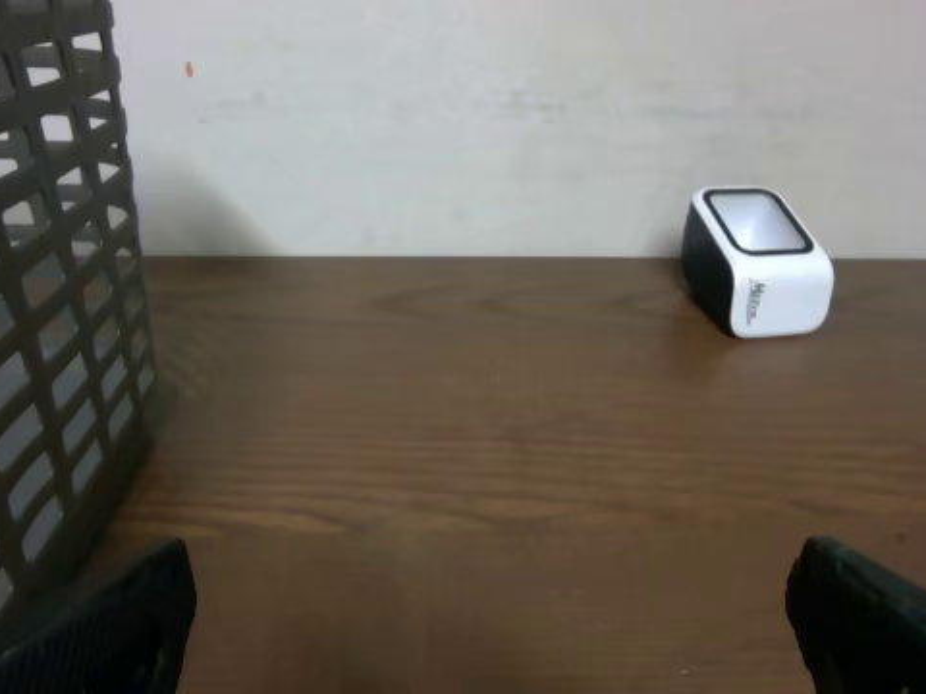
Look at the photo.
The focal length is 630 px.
- gripper approach offset of the grey basket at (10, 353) (cm): 12.1
- L/R of the grey basket w.r.t. gripper: left
